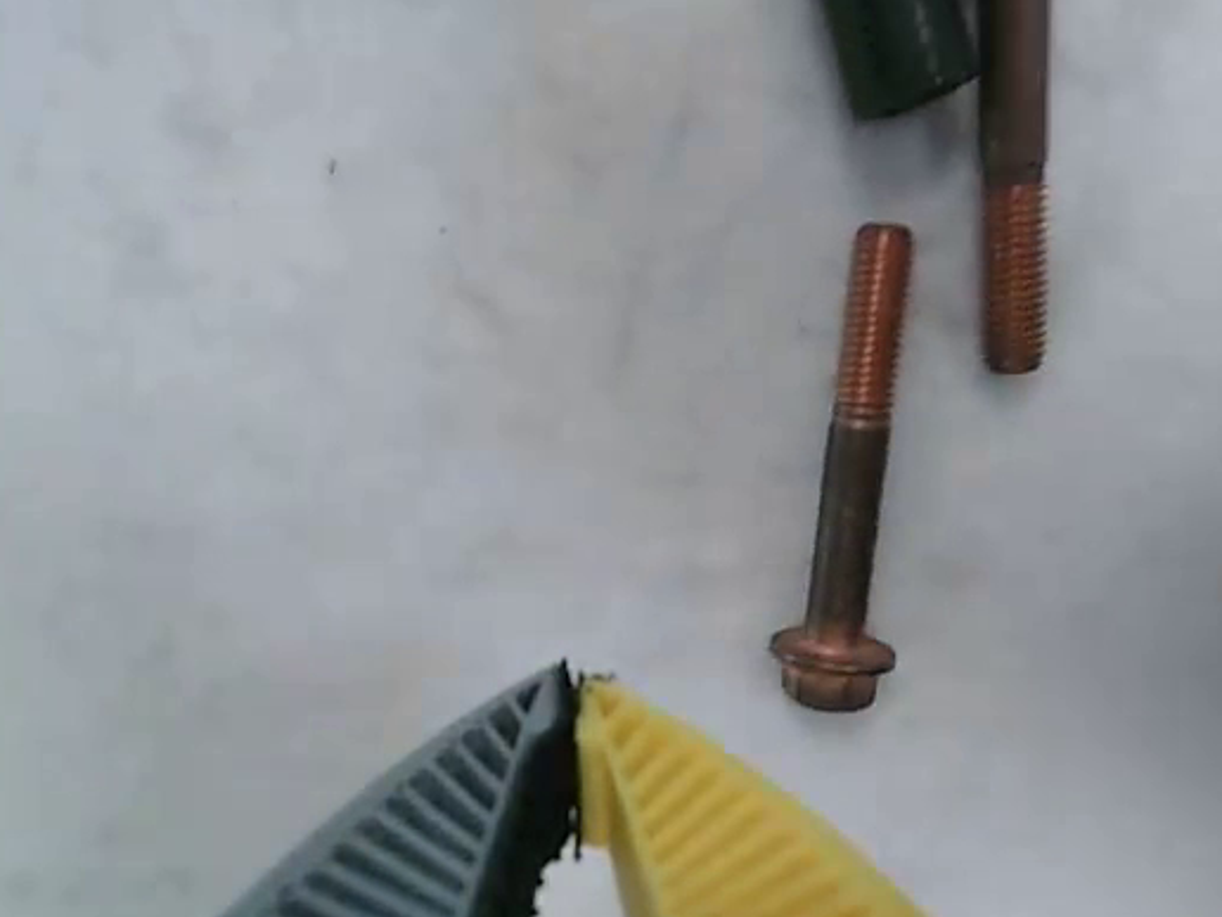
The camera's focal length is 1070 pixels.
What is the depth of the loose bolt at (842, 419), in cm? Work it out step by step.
True size ≈ 7.4 cm
Edges: (829, 710), (851, 251)
Size in pixels = √((851 - 829)² + (710 - 251)²) = 460 px
Distance from the camera = focal length · true size / size in pixels = 1070 · 7.4 / 460 = 17.2 cm
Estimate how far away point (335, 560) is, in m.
0.193
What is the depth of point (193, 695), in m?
0.203
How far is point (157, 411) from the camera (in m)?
0.192
